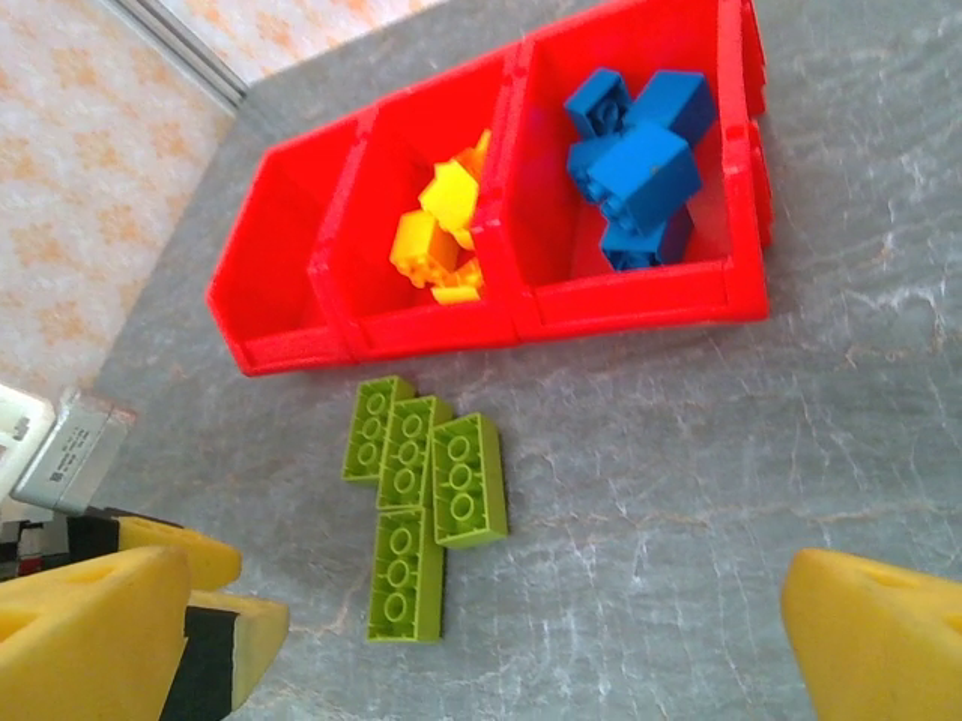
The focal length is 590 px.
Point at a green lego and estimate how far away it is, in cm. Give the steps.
Position in the image: (469, 481)
Opposite edges: (461, 418), (472, 545)
Size in pixels = √((472 − 461)² + (545 − 418)²) = 127 px
Physical size ≈ 6.7 cm
Depth = focal length × physical size / size in pixels = 590 × 6.7 / 127 = 31.1 cm
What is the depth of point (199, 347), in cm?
55.9
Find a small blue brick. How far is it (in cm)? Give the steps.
Position in the image: (598, 104)
Opposite edges: (580, 86), (620, 125)
Size in pixels = √((620 − 580)² + (125 − 86)²) = 56 px
Physical size ≈ 3.2 cm
Depth = focal length × physical size / size in pixels = 590 × 3.2 / 56 = 33.7 cm
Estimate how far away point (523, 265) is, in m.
0.298
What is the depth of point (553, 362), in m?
0.331
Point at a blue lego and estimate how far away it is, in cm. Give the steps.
Position in the image: (642, 181)
Opposite edges: (615, 146), (675, 212)
Size in pixels = √((675 − 615)² + (212 − 146)²) = 89 px
Physical size ≈ 4.4 cm
Depth = focal length × physical size / size in pixels = 590 × 4.4 / 89 = 29.2 cm
